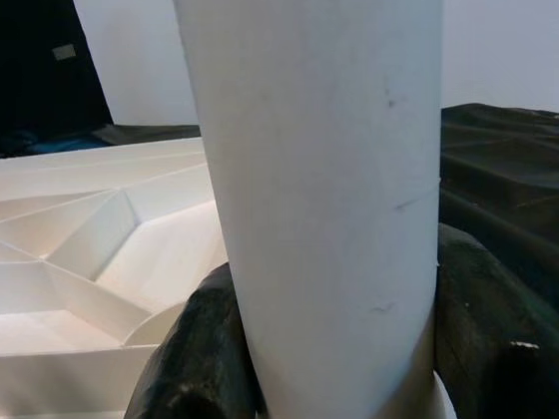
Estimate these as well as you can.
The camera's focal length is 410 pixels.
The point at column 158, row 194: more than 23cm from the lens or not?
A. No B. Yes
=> B.
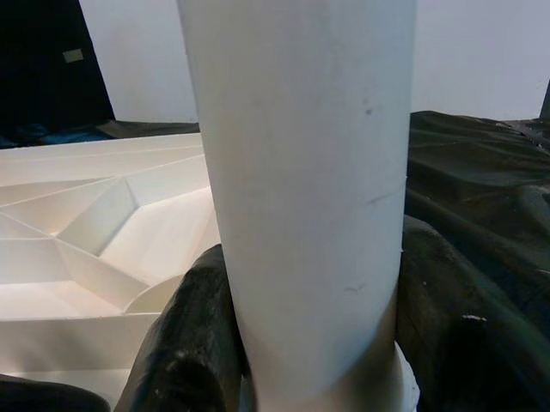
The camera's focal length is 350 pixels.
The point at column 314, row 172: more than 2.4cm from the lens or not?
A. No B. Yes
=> B.
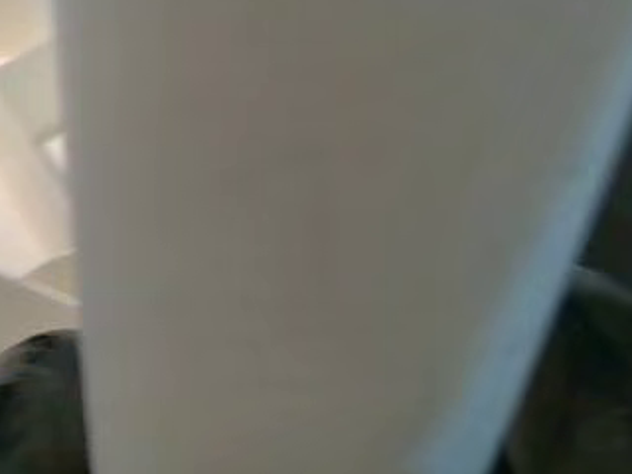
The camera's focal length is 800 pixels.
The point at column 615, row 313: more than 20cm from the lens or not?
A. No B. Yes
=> A.
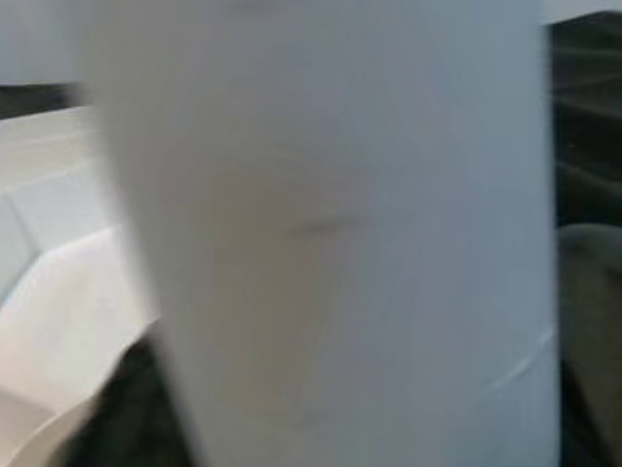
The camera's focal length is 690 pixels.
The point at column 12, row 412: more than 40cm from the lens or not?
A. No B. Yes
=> A.
